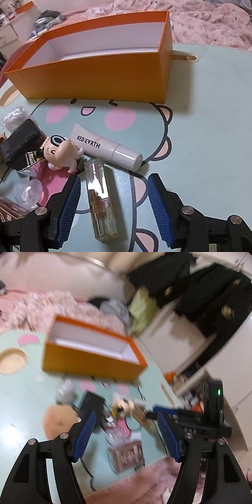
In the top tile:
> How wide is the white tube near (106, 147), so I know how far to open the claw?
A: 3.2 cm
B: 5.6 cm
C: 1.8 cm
C
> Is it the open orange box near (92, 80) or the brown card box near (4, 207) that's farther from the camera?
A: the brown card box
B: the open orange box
B
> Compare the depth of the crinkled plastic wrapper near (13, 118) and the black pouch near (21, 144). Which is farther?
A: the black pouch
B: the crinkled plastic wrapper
B
